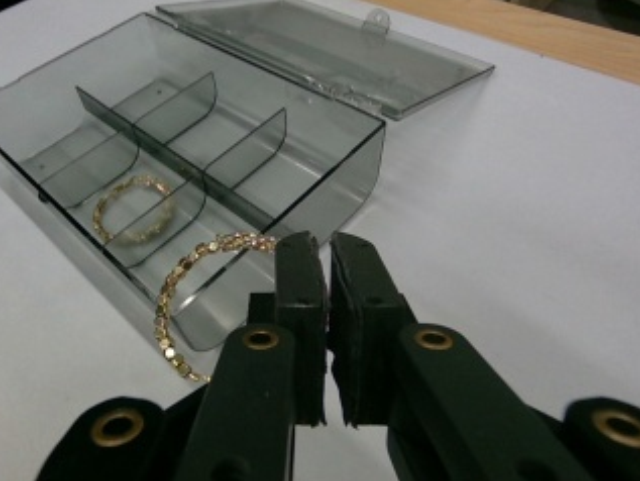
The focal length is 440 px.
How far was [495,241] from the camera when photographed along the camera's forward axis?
0.21 metres

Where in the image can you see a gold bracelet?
(178,302)

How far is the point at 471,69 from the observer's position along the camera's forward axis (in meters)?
0.28

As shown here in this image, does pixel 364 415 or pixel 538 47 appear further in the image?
pixel 538 47

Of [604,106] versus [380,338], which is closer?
[380,338]

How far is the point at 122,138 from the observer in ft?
0.77

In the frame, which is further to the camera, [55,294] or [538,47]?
[538,47]

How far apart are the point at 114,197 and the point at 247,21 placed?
6.74 inches

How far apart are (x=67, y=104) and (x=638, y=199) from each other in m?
0.31

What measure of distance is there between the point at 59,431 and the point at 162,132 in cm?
16.0

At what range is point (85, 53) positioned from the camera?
244mm

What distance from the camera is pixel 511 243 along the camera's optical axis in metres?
0.21

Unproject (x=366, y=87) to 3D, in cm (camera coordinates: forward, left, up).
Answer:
(22.2, -2.3, 7.6)

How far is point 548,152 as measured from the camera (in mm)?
244

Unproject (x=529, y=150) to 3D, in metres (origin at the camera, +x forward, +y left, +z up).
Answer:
(0.245, -0.112, 0.048)

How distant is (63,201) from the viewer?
21.6 cm

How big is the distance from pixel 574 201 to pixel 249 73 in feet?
0.58

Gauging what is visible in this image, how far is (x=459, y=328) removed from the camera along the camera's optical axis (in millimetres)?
184
